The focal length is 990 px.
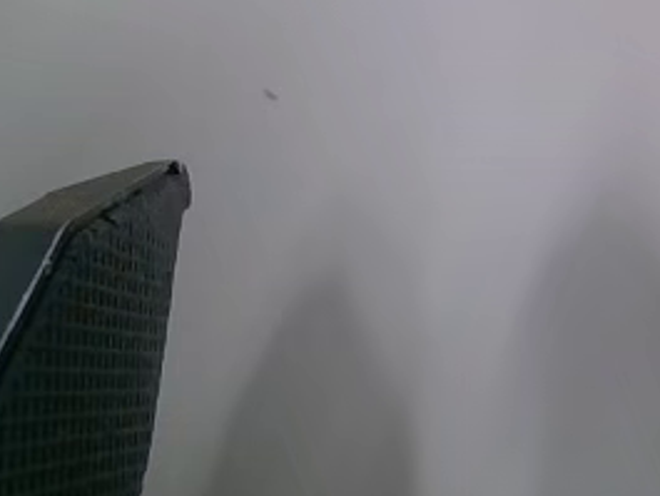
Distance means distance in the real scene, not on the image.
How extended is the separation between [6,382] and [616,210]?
0.10 metres

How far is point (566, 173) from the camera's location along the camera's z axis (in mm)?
149

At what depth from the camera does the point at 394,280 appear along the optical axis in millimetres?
136

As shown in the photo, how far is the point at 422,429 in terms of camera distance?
0.12 metres

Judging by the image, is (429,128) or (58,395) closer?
(58,395)

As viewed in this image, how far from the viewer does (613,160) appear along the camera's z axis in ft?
0.49

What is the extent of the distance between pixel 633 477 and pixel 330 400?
38mm

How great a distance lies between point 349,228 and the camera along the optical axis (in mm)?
142

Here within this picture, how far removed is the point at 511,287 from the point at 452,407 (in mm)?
21

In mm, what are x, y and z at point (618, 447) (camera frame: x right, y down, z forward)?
(36, 25, 121)

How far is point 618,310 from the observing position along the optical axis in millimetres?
133

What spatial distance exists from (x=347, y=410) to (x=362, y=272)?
0.02 meters

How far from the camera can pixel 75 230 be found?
0.252 ft

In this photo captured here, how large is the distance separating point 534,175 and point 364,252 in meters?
0.03

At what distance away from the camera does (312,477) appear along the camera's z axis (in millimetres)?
119

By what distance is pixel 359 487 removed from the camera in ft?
0.39

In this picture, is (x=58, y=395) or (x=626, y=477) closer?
(x=58, y=395)

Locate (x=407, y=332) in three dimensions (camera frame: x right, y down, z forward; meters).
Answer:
(0.010, 0.011, 0.131)

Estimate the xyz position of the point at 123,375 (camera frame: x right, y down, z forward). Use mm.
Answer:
(-17, 10, 84)

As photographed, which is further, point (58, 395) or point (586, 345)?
point (586, 345)
